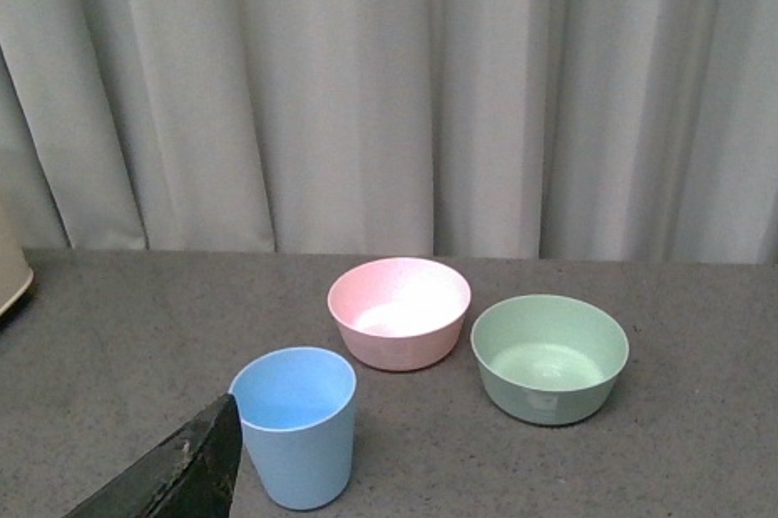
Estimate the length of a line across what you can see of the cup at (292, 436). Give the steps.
True size ≈ 10.1 cm
Opposite edges: (292, 348), (292, 508)
Size in pixels = 508 − 348 = 160 px
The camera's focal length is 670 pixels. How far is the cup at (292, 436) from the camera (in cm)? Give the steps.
Distance from the camera = focal length × true size ÷ size in pixels = 670 × 10.1 ÷ 160 = 42.3 cm
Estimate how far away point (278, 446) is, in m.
0.383
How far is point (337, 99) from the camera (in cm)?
62.0
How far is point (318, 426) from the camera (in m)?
0.381
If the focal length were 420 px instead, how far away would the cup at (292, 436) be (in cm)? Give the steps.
Distance from the camera = focal length × true size ÷ size in pixels = 420 × 10.1 ÷ 160 = 26.5 cm
